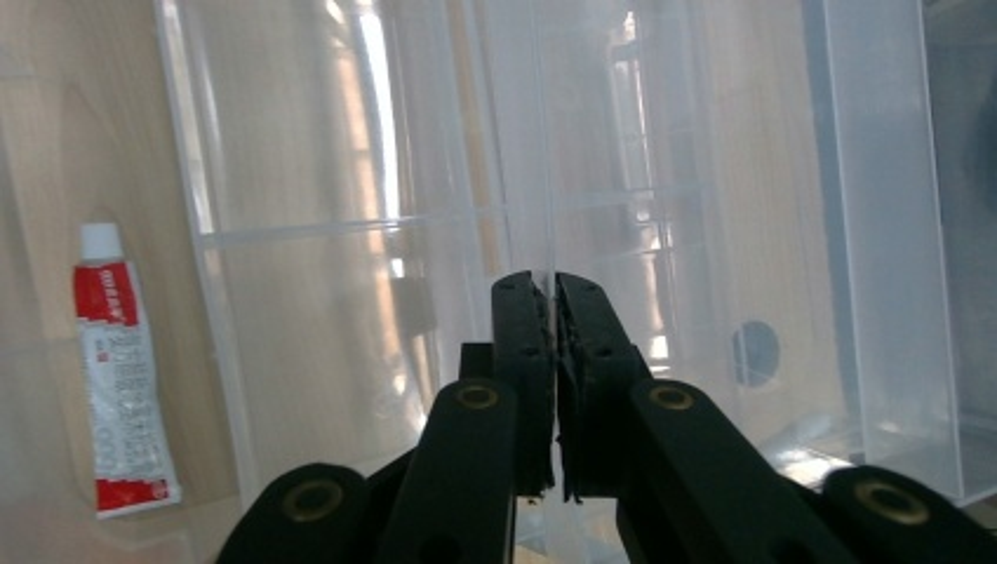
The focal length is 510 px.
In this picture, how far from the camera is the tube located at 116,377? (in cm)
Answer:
The estimated depth of the tube located at 116,377 from the camera is 22.9 centimetres.
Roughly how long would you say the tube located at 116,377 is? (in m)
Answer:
The overall length of the tube located at 116,377 works out to 0.134 metres.
